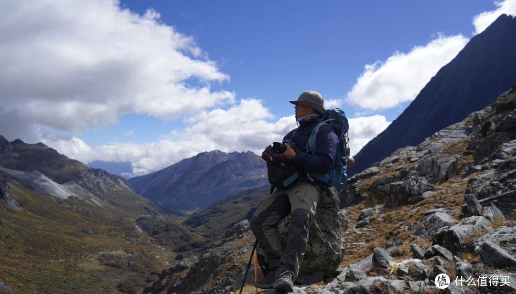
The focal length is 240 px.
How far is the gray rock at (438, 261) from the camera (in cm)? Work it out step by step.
Opposite edges: (432, 257), (444, 265)
True span ~ 31.0 cm
Span in the image = sqrt((444 - 432)**2 + (265 - 257)**2) = 14 px
Depth = focal length * true span / span in the image = 240 * 31.0 / 14 = 531.4 cm
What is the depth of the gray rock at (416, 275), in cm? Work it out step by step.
Opposite edges: (408, 275), (422, 273)
True span ~ 29.4 cm
Span in the image = sqrt((422 - 408)**2 + (275 - 273)**2) = 14 px
Depth = focal length * true span / span in the image = 240 * 29.4 / 14 = 504.0 cm
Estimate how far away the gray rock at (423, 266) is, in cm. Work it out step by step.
Opposite edges: (414, 262), (430, 269)
True span ~ 38.6 cm
Span in the image = sqrt((430 - 414)**2 + (269 - 262)**2) = 17 px
Depth = focal length * true span / span in the image = 240 * 38.6 / 17 = 544.9 cm
